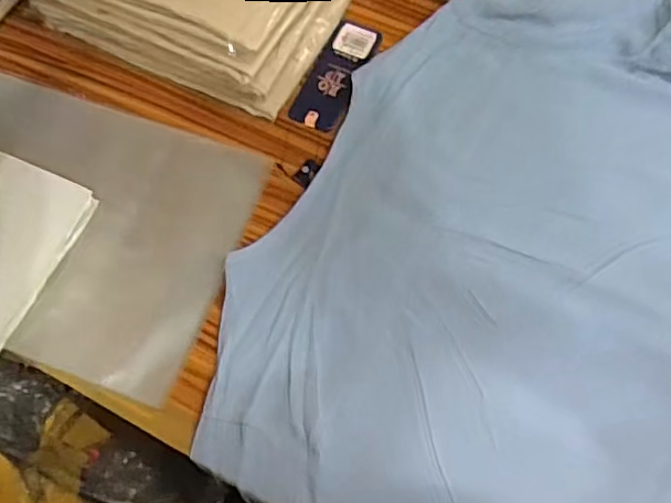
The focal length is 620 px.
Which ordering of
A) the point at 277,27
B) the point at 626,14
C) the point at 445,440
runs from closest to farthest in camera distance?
the point at 445,440, the point at 277,27, the point at 626,14

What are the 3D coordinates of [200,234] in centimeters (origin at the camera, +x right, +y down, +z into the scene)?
(-11.5, -1.5, 53.1)

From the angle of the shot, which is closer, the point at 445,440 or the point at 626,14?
the point at 445,440

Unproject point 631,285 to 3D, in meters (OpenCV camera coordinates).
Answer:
(0.237, 0.027, 0.499)

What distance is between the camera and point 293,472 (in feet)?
1.492

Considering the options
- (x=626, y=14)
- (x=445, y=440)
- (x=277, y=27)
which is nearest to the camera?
(x=445, y=440)

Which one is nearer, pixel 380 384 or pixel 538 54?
pixel 380 384

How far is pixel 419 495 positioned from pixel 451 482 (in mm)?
25

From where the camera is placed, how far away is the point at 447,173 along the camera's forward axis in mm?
550

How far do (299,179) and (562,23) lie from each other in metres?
0.291

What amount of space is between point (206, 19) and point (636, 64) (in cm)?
37.8

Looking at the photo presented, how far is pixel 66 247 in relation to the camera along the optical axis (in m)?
0.529

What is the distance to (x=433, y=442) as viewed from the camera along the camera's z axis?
463mm

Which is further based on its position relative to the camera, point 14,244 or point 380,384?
point 14,244

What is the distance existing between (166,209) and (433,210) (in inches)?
9.03

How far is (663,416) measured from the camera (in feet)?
1.516

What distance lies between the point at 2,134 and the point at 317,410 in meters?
0.374

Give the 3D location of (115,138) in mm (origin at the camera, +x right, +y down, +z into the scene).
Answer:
(-198, -102, 561)

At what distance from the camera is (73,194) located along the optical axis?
1.780 feet

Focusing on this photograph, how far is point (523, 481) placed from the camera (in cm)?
44.9

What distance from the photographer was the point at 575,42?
58.1cm

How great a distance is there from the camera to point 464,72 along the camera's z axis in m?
0.583

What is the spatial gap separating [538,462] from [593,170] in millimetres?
246
